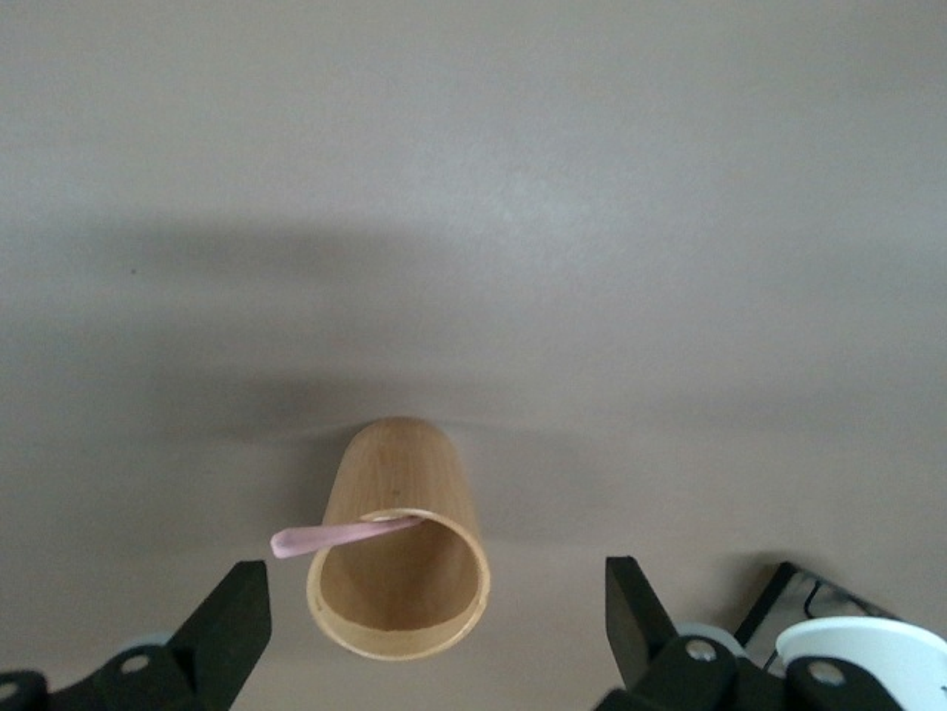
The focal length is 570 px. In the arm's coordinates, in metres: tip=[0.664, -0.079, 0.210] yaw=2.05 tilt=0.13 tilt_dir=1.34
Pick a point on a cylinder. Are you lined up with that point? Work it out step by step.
Cylinder: at (397, 491)
Spot straight below the gripper: (423, 387)
Error right in the image ~ -0.016 m
Error up in the image ~ -0.023 m
Image right, in the arm's axes = (cos(yaw), sin(yaw)) = (cos(2.05), sin(2.05)) = (-0.461, 0.887)
Image up, in the arm's axes = (-sin(yaw), cos(yaw)) = (-0.887, -0.461)
Move = error right * image right + error up * image up = -0.016 * (-0.461, 0.887) + (-0.023) * (-0.887, -0.461) = (0.028, -0.004) m
New position = tip + move = (0.664, -0.079) + (0.028, -0.004) = (0.692, -0.083) m
Length of the move = sqrt(0.028**2 + (-0.004)**2) = 0.028 m
Lined up (within 0.02 m)? 0.028 >= 0.02, so no
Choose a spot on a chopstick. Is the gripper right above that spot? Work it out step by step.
Chopstick: at (333, 538)
Spot straight below the gripper: (423, 387)
Error right in the image ~ -0.037 m
Error up in the image ~ -0.016 m
Image right, in the arm's axes = (cos(yaw), sin(yaw)) = (cos(2.05), sin(2.05)) = (-0.461, 0.887)
Image up, in the arm's axes = (-sin(yaw), cos(yaw)) = (-0.887, -0.461)
Move = error right * image right + error up * image up = -0.037 * (-0.461, 0.887) + (-0.016) * (-0.887, -0.461) = (0.031, -0.025) m
New position = tip + move = (0.664, -0.079) + (0.031, -0.025) = (0.695, -0.104) m
Length of the move = sqrt(0.031**2 + (-0.025)**2) = 0.040 m
Lined up (within 0.02 m)? 0.040 >= 0.02, so no
